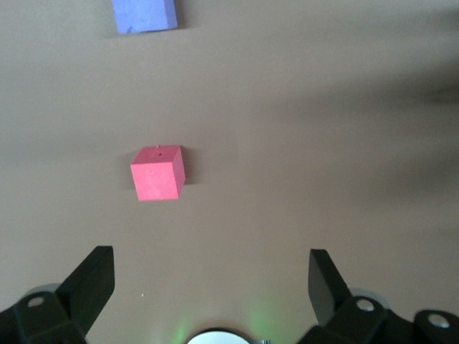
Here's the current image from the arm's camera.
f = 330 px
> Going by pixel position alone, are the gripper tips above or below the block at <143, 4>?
Below.
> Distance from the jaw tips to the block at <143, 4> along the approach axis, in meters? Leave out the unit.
0.236
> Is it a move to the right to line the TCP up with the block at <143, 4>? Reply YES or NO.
NO.
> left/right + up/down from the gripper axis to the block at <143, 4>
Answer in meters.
0.094 left, then 0.203 up
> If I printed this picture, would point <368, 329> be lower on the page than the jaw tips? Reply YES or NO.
YES.
